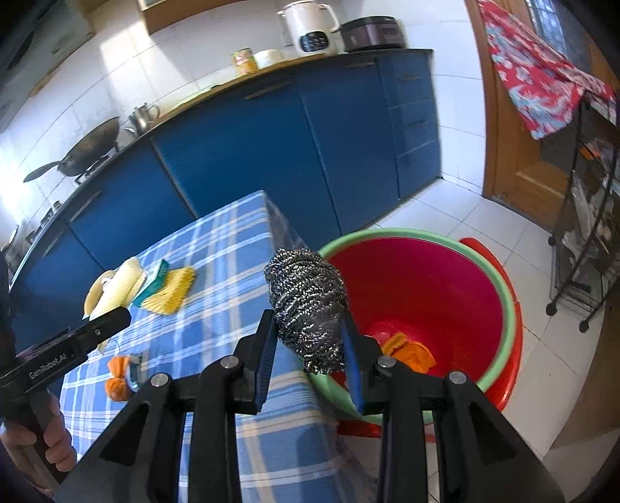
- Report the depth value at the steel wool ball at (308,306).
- approx. 10.9 cm
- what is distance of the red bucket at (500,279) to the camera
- approx. 20.6 cm
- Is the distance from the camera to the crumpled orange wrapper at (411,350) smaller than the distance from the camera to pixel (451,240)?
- no
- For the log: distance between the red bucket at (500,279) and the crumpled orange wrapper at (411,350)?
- approx. 23.3 cm
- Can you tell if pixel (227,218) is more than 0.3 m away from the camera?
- yes
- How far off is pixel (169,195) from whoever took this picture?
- approx. 60.6 cm
